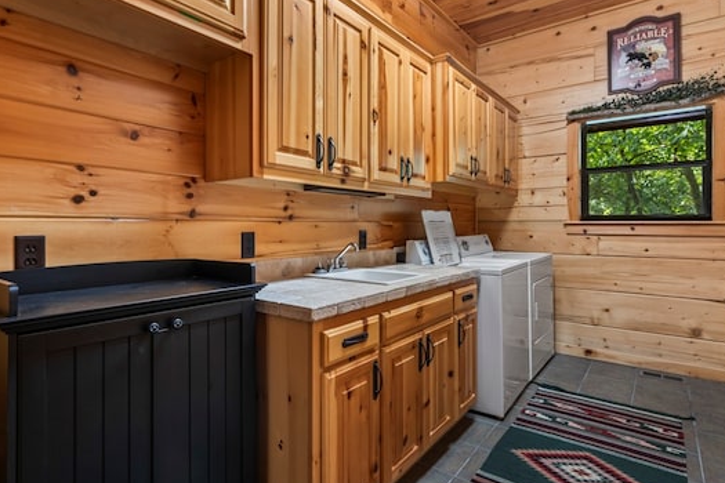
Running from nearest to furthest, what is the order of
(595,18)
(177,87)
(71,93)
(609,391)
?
(71,93) → (177,87) → (609,391) → (595,18)

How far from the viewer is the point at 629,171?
138 inches

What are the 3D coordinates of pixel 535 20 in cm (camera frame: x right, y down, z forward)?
(153, -197, 366)

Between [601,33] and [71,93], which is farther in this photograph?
[601,33]

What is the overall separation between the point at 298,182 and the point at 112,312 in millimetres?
931

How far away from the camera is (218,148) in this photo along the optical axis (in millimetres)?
1675

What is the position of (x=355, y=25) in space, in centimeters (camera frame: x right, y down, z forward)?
(-4, -106, 199)

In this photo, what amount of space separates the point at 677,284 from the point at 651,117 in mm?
1332

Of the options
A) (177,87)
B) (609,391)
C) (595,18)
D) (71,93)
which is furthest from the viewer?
(595,18)

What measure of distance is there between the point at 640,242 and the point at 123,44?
3745 mm

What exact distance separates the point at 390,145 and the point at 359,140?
0.28m

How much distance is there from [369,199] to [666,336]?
261cm

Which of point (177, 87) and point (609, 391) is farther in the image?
point (609, 391)

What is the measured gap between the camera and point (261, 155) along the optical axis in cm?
158

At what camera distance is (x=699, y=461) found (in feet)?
7.10

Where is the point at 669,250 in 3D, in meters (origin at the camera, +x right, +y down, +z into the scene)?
(2.38, 0.06, 3.34)

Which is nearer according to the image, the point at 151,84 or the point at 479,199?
the point at 151,84

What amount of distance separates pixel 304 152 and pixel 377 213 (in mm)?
1139

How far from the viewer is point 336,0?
74.0 inches

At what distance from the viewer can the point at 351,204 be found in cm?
257

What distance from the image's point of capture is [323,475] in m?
1.43

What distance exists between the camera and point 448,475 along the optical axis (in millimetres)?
2008

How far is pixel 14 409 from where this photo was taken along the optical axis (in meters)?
0.94
